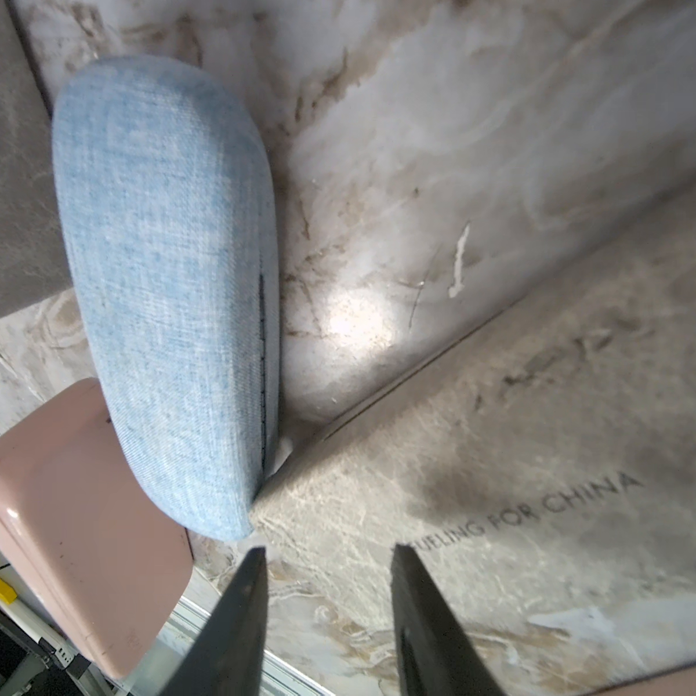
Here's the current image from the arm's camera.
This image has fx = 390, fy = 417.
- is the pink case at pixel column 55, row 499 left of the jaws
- Yes
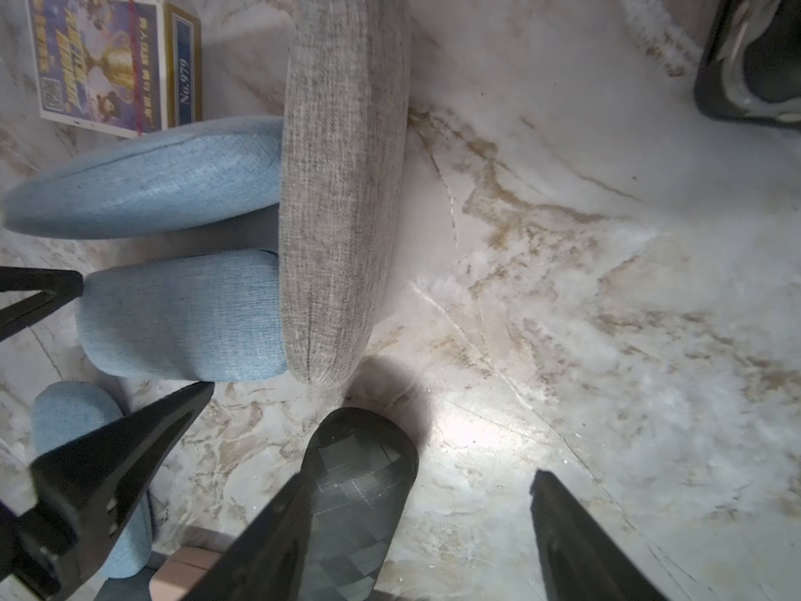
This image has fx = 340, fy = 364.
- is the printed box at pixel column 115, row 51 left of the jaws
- Yes
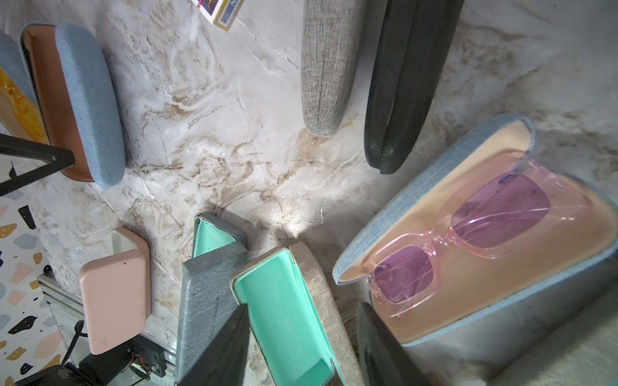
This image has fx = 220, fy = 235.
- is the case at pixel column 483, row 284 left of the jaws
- No
